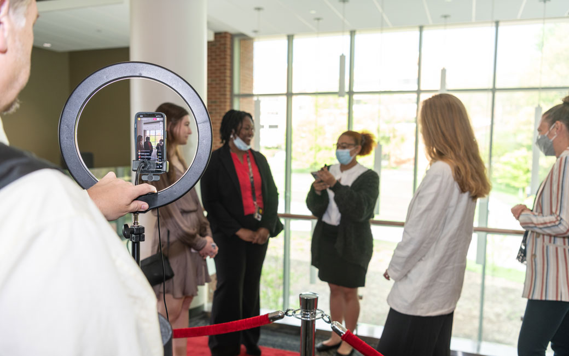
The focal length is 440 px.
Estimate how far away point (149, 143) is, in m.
1.049
